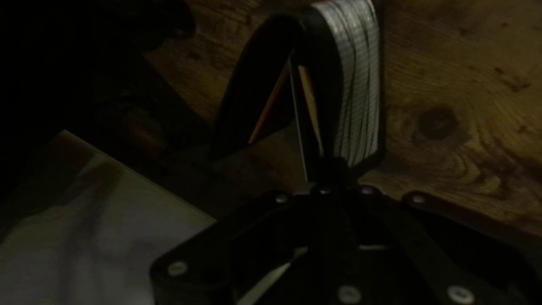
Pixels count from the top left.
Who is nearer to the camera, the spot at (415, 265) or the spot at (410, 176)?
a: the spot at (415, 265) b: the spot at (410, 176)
a: the spot at (415, 265)
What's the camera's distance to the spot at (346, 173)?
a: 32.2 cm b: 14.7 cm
b: 14.7 cm
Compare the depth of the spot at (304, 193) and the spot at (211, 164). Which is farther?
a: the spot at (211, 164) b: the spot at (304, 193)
a: the spot at (211, 164)
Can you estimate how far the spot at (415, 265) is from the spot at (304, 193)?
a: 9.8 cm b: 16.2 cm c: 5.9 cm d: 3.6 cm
c: 5.9 cm
